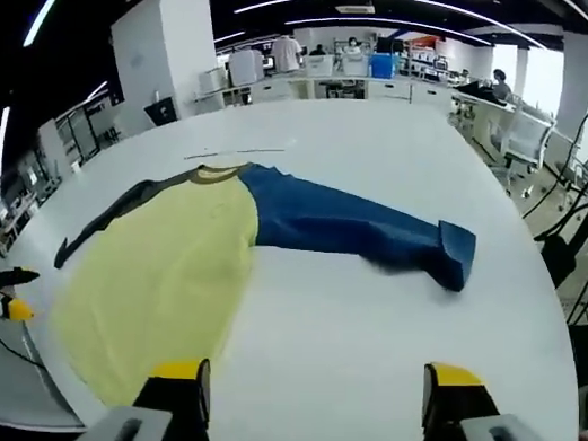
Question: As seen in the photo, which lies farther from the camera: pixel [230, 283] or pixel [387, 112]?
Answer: Pixel [387, 112]

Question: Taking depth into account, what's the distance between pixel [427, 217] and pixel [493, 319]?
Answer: Around 15.7 cm

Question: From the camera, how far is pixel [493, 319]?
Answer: Around 15.0 cm

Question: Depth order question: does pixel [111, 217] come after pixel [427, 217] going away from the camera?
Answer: Yes

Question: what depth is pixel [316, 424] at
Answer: Around 11.9 cm

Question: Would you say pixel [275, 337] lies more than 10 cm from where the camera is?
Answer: Yes

